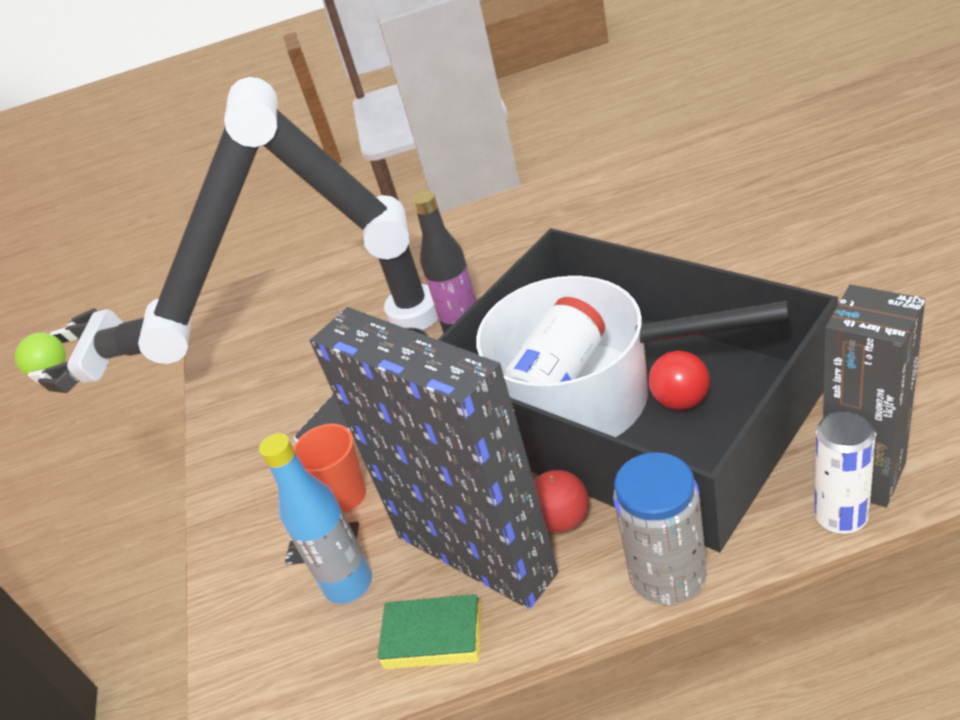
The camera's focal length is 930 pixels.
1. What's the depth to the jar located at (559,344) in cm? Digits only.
110.3
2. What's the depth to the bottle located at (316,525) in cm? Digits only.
95.2
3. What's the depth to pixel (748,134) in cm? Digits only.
157.2
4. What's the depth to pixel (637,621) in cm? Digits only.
94.1
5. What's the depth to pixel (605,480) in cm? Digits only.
102.7
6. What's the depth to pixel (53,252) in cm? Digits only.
364.9
